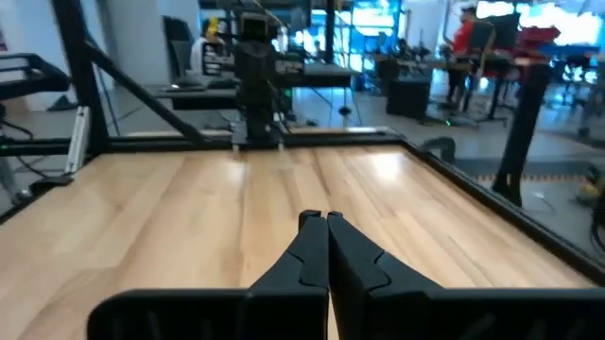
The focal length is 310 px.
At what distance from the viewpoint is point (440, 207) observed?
1.619 feet

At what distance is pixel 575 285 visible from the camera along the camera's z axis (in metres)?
0.34

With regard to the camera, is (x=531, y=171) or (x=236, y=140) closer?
(x=236, y=140)

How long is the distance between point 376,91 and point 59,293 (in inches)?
184.96

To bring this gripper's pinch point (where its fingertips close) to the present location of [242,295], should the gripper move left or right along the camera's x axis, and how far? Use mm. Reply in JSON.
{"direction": "left", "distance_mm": 17}

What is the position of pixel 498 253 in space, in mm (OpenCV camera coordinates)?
(251, 104, 387)

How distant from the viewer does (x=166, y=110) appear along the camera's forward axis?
2.286 feet

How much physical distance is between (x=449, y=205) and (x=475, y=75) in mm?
4359

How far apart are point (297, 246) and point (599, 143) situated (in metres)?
5.01

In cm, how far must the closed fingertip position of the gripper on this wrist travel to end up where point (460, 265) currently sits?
32.7

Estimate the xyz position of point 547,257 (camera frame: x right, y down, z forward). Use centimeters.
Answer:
(30.9, 10.8, 38.1)

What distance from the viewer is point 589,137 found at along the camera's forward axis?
3774 mm

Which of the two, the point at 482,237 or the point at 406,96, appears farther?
the point at 406,96

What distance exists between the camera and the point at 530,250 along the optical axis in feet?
1.29

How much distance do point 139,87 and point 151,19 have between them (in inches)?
171.54

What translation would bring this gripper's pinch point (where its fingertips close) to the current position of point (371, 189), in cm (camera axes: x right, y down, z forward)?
(11.5, 1.3, 43.9)

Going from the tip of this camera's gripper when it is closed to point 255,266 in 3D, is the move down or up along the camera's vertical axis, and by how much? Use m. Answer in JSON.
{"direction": "down", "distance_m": 0.092}

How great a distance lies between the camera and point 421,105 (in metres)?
3.97

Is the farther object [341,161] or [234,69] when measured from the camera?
[341,161]

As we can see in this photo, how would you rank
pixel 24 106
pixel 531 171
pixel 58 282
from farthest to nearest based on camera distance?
pixel 24 106
pixel 531 171
pixel 58 282

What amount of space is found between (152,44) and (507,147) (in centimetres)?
447.7

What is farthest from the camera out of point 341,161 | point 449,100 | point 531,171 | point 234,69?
point 449,100

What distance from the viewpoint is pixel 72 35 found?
607 mm

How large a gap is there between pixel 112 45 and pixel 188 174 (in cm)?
470.2

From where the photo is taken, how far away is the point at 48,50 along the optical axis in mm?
3609

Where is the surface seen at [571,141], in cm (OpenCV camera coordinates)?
(327.9, -37.2, 368.2)

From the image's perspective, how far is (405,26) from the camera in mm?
4302
